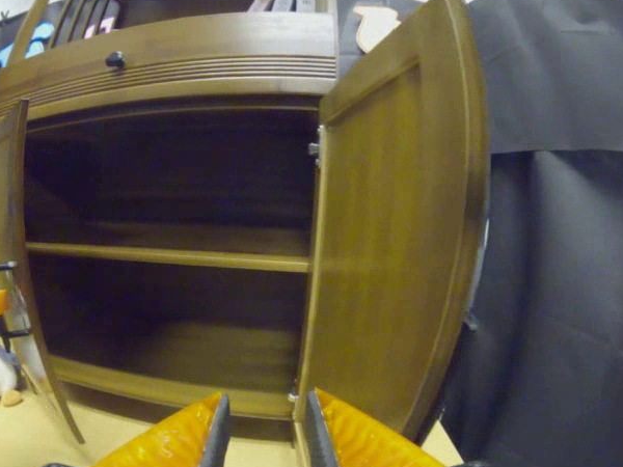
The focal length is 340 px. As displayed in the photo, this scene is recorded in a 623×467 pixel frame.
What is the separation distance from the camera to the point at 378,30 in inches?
37.56

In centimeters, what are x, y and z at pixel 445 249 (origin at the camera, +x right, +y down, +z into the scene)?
(5.4, 0.6, 12.7)

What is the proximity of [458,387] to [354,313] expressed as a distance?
1065mm

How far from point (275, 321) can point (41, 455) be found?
0.635 m

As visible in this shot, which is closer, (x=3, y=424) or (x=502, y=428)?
(x=3, y=424)

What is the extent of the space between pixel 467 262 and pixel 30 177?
27.20 inches

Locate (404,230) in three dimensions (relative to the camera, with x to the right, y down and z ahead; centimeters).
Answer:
(4.8, -0.2, 16.8)

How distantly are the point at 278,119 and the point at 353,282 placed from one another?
31.7cm

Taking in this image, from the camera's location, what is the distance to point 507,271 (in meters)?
0.853

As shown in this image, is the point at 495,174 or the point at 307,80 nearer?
the point at 307,80

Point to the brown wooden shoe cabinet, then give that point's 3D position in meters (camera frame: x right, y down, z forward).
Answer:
[179, 56], at (-0.155, -0.261, 0.344)

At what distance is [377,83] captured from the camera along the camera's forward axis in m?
0.191

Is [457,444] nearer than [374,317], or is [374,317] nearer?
[374,317]

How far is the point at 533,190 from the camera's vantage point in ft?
2.370

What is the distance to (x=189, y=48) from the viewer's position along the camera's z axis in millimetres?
344

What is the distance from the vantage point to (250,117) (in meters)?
0.444

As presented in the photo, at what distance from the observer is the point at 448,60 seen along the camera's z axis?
0.366ft

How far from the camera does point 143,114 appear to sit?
0.373m
